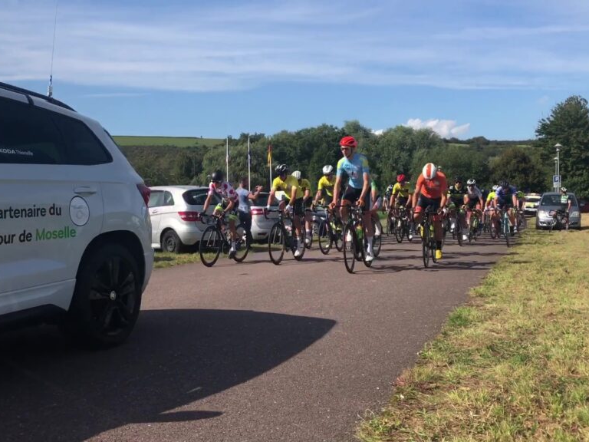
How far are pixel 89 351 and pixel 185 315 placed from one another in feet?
5.62

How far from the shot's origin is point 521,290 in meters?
8.05

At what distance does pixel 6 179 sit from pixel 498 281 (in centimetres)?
694

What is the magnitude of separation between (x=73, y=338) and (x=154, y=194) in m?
10.3

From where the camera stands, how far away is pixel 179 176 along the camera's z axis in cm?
7782

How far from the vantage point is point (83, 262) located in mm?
4815

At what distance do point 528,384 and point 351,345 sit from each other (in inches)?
64.2

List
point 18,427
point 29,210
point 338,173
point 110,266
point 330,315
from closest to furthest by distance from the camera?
point 18,427 → point 29,210 → point 110,266 → point 330,315 → point 338,173

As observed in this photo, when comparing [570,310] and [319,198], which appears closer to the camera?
[570,310]

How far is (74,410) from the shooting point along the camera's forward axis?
374 cm

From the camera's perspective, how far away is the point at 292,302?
7356 mm

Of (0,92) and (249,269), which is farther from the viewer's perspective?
(249,269)

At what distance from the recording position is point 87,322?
4.76 meters

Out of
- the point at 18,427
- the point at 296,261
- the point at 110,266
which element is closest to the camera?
the point at 18,427

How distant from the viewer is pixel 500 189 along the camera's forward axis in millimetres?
20260

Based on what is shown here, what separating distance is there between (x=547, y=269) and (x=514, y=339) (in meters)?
5.44

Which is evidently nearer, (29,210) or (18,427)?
(18,427)

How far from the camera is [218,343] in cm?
540

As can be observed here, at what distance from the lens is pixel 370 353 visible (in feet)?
16.9

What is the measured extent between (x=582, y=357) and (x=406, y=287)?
3930 mm

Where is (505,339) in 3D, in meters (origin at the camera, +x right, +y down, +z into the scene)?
(1.78, 1.00, 5.41)

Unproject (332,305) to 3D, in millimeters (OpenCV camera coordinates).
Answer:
(427, 954, 7182)

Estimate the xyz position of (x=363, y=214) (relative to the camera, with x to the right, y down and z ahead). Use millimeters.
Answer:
(1148, -109, 10680)
